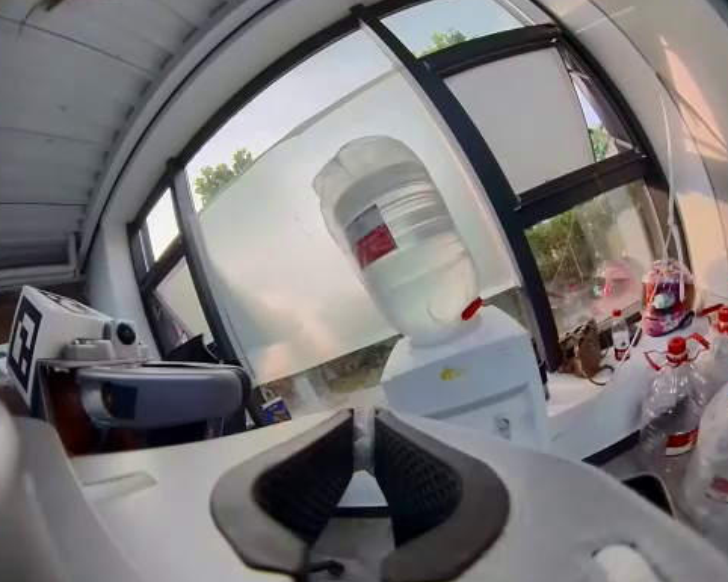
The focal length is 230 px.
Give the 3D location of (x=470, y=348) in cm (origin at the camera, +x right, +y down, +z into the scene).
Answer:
(18.7, 10.0, 37.2)

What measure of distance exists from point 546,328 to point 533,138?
874 mm

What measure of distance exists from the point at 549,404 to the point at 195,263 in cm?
199.0

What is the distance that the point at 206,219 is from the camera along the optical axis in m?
1.367

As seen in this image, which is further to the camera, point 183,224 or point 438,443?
point 183,224

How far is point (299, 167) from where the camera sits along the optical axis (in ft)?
3.679

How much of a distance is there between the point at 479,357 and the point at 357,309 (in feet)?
2.601

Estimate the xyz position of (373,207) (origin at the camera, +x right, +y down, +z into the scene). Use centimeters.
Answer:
(1.9, -16.2, 43.3)

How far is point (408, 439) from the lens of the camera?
0.071 meters

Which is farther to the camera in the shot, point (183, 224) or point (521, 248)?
point (183, 224)

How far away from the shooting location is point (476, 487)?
0.137ft

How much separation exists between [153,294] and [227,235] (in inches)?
46.49

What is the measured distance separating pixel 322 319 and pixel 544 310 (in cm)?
102.5

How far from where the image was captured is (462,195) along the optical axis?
918 mm

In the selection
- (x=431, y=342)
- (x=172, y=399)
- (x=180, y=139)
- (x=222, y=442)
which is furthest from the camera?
(x=180, y=139)

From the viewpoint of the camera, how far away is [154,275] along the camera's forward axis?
1.573 m

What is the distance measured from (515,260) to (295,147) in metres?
1.211

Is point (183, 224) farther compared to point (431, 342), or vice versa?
point (183, 224)

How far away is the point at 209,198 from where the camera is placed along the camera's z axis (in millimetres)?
1341

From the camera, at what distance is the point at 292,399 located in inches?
55.06

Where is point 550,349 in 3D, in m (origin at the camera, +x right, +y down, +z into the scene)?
(0.760, 0.231, 0.759)

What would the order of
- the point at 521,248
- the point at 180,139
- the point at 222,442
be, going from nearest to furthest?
the point at 222,442, the point at 521,248, the point at 180,139

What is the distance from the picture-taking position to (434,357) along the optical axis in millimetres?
407
